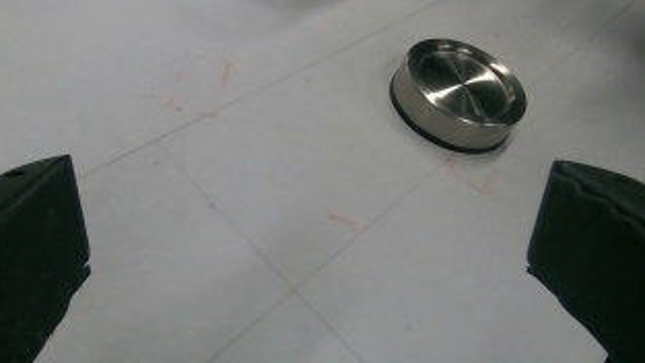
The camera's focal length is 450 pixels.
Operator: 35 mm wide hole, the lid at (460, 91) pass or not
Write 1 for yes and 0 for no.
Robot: 0
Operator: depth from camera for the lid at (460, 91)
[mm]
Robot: About 243 mm.
